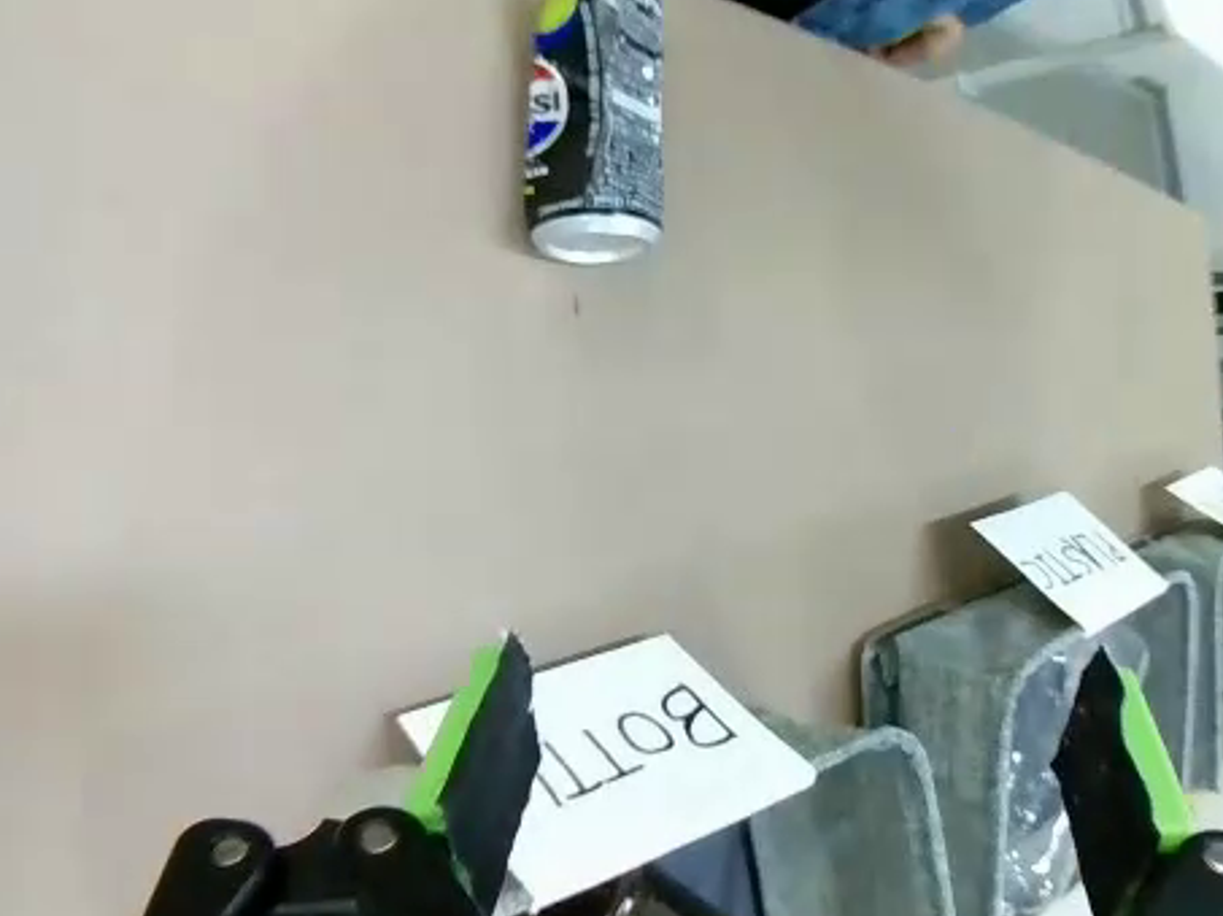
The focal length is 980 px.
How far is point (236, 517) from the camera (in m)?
0.305
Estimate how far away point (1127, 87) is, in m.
3.255
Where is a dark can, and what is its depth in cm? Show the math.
Pixel: (595, 122)
Opposite edges: (527, 120), (662, 120)
Apparent span = 662 − 527 = 135 px
Physical span ≈ 5.6 cm
Depth = focal length × physical span ÷ apparent span = 980 × 5.6 ÷ 135 = 40.7 cm
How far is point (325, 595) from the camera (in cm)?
32.7
